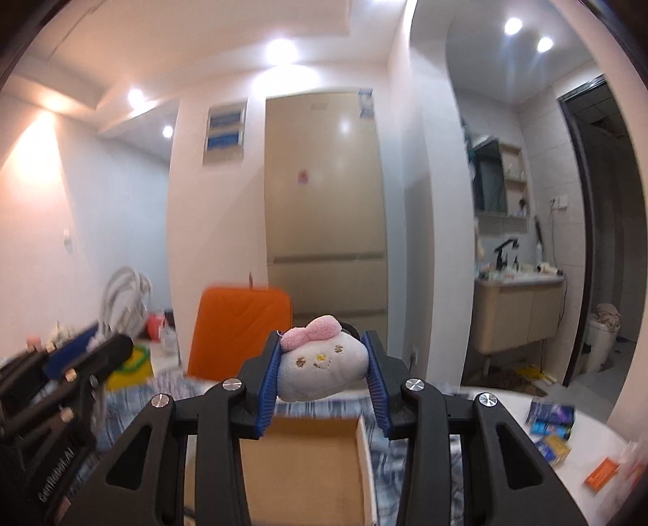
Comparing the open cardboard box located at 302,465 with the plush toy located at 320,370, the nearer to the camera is the plush toy.
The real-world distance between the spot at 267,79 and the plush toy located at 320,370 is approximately 205 cm.
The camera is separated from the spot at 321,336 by 10 cm.
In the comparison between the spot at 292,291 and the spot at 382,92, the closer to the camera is the spot at 292,291.
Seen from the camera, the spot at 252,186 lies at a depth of 153 cm.
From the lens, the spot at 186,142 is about 150 cm away.
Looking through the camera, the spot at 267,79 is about 143 cm away.
